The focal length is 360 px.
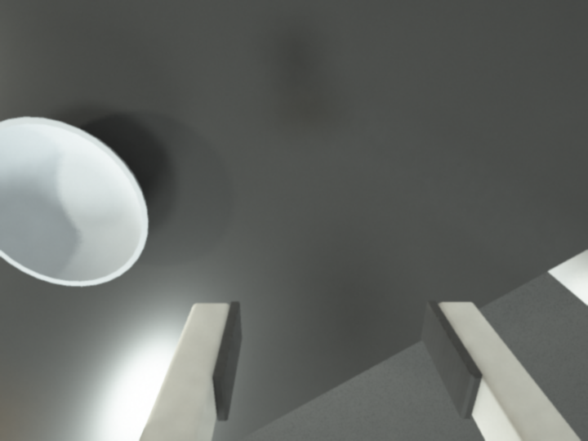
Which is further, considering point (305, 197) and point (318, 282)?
point (318, 282)

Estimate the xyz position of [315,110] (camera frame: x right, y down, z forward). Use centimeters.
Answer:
(1.1, -5.8, 19.0)

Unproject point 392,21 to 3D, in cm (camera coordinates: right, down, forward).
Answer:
(4.7, -9.5, 17.3)

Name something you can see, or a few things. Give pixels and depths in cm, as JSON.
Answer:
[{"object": "bowl", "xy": [67, 204], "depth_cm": 20.8}]

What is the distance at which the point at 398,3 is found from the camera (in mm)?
170

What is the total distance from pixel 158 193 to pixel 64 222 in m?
0.06

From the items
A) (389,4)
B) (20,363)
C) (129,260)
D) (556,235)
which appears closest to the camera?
(389,4)

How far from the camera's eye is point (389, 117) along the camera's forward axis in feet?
0.63

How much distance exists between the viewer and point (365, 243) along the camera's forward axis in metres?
0.22

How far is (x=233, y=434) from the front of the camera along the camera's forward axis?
29.4cm

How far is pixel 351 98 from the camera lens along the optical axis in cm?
18.7

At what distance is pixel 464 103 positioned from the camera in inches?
7.40

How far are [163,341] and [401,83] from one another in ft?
0.74

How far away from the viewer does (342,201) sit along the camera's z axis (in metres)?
0.21

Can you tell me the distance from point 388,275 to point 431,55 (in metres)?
0.13

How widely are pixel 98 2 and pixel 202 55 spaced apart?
0.170 feet

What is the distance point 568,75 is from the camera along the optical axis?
0.598 feet

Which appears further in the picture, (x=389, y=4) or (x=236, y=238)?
(x=236, y=238)
